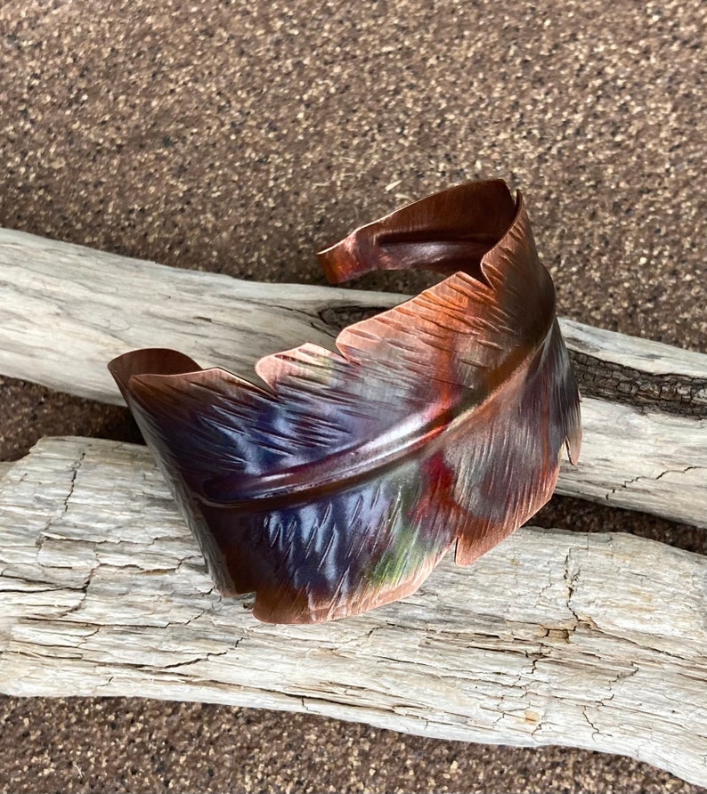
1. What's the distance to the feather-shaped bracelet at (377, 419) from the camera position, in cm? Roughly is fine. Reply in plain English.
The feather-shaped bracelet at (377, 419) sits about 15 cm away.
2. Grasp planning: width of the feather-shaped bracelet at (377, 419), in cm? Roughly is fine. Reply in plain English.
Around 5 cm across.
